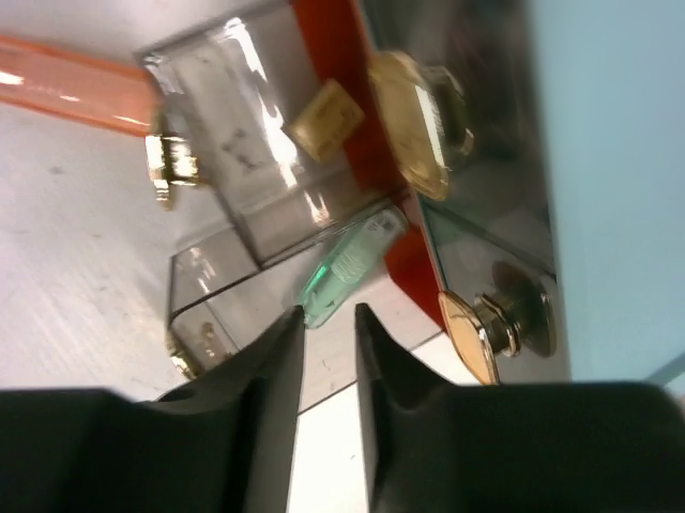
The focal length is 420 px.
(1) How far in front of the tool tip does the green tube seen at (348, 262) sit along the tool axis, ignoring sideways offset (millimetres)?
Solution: 75
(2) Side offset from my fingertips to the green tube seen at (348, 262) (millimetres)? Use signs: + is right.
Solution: 8
